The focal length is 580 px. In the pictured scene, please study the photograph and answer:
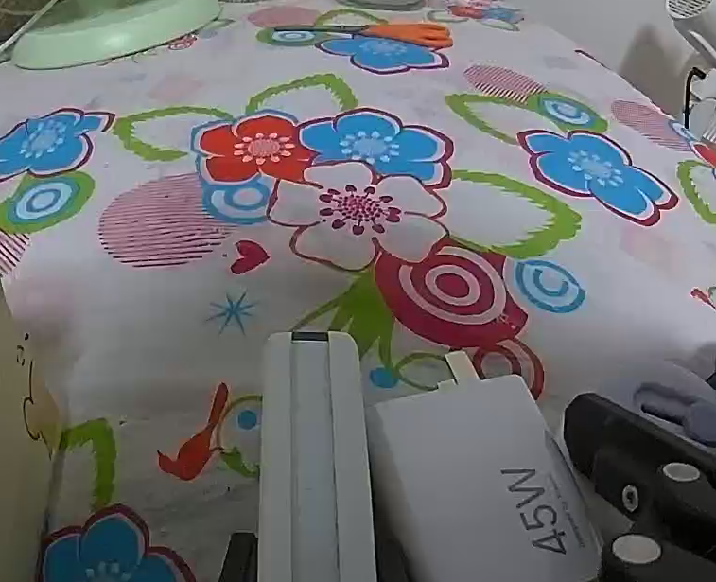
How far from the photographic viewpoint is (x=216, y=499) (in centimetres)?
14.1

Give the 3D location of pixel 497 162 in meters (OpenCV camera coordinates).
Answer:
(0.066, -0.063, 0.270)

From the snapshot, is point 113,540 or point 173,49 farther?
point 173,49

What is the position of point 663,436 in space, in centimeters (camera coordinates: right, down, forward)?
(6.2, 2.6, 10.3)

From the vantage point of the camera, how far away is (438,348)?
18.2 cm

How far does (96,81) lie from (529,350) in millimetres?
316

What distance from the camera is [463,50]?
386 mm

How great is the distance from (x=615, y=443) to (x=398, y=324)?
0.289ft

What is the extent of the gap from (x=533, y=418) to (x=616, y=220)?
14.8cm

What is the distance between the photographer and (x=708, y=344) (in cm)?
19.5

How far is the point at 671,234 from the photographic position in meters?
0.243

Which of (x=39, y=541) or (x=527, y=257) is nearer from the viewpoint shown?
(x=39, y=541)

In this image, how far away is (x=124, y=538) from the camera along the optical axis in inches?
5.13

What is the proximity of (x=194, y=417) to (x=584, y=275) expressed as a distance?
152 millimetres

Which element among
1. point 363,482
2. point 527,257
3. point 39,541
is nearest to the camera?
point 363,482

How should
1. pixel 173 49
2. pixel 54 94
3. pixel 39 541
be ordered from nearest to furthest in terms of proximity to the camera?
pixel 39 541
pixel 54 94
pixel 173 49

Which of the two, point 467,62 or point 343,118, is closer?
point 343,118

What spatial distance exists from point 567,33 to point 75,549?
76.7 centimetres

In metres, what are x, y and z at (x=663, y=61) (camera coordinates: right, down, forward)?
(0.454, -0.361, 0.739)

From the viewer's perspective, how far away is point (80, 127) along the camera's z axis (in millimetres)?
290

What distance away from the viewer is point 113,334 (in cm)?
18.0

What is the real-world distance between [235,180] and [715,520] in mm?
221

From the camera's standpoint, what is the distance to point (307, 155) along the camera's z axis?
0.263 metres
